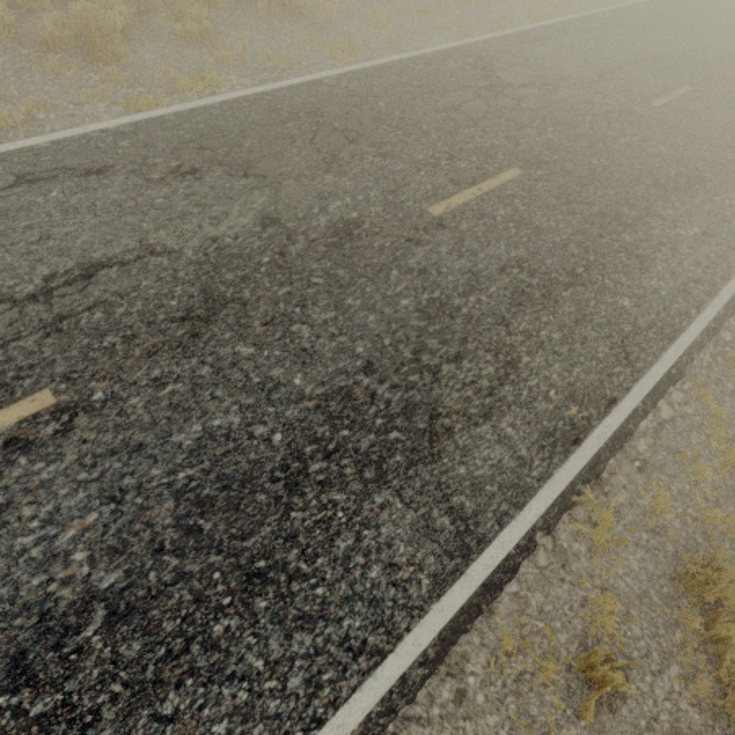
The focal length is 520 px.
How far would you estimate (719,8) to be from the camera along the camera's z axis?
17289 millimetres

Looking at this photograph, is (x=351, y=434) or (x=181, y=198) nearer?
(x=351, y=434)

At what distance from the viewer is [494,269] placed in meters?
6.99

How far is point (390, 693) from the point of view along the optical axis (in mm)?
3853

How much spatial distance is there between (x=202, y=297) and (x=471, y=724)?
15.5 feet

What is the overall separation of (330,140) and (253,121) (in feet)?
3.75

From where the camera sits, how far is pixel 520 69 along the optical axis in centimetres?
1112

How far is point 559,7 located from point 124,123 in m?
12.7

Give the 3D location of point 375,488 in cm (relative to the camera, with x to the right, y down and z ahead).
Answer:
(8, 114, 478)

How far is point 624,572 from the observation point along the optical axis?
5005 mm

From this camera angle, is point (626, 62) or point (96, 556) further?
point (626, 62)

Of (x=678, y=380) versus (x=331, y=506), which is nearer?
(x=331, y=506)

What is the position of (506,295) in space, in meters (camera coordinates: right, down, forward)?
(1.79, -0.90, 6.75)

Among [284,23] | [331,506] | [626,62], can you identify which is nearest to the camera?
[331,506]

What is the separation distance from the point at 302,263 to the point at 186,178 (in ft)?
6.51

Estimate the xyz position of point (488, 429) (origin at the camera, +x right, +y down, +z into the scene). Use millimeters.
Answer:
(1286, 673, 5466)

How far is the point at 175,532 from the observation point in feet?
13.6

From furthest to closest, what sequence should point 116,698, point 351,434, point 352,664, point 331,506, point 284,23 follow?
point 284,23, point 351,434, point 331,506, point 352,664, point 116,698

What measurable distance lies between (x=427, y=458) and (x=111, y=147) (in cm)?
567

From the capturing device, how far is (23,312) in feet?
16.8

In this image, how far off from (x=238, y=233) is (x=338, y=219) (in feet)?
4.32

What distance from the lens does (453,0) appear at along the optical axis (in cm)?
1298

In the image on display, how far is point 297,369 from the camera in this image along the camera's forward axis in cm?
536
